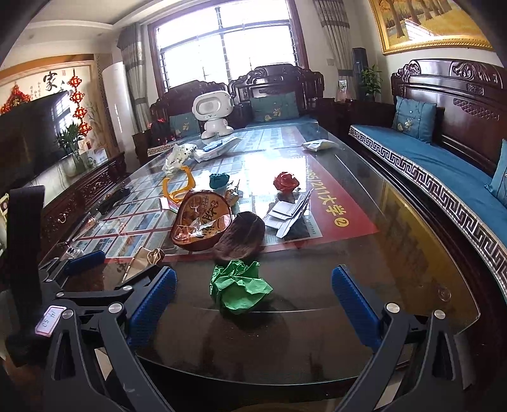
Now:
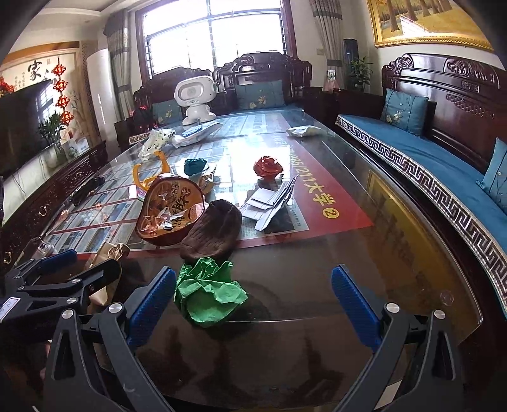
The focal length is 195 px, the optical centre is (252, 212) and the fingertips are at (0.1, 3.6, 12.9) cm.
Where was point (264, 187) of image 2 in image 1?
[283, 199]
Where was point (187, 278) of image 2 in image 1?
[221, 275]
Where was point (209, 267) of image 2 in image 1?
[240, 267]
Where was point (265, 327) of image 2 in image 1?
[285, 315]
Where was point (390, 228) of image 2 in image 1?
[404, 236]
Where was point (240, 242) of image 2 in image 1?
[263, 247]
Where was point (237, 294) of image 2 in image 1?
[264, 287]
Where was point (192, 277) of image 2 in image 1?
[226, 275]
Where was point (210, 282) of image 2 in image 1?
[242, 278]
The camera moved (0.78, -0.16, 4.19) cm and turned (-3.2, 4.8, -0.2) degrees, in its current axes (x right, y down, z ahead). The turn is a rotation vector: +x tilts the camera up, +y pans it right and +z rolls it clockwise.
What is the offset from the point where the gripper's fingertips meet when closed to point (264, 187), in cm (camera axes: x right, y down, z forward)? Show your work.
Same point in image 1: (283, 199)
Lens distortion: small
Corrected for the turn = (283, 199) rotated by (3.2, -4.8, 0.2) degrees = (267, 188)
Disparity in x = 267 - 264 = 3 px, too small to triangulate
Depth ≈ 33.8 cm
Right of the camera = (x - centre x) * depth / focal length = (264 - 252) * 33.8 / 195 = 2.1 cm
Down from the camera = (y - centre y) * depth / focal length = (187 - 212) * 33.8 / 195 = -4.3 cm
From the fingertips = (right, down, depth) - fingertips = (2.1, -4.3, 33.8) - (0.1, 3.6, 12.9) = (2.0, -7.9, 20.9) cm
Between the fingers? no
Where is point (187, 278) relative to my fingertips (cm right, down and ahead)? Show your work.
Same point in image 1: (221, 275)
Lens distortion: too large to triangulate
Depth ≈ 16.8 cm
Right of the camera ≈ -6.1 cm
Down from the camera ≈ 6.1 cm
From the fingertips = (right, down, depth) - fingertips = (-6.1, 6.1, 16.8) - (0.1, 3.6, 12.9) = (-6.2, 2.5, 3.9) cm
Between the fingers? no
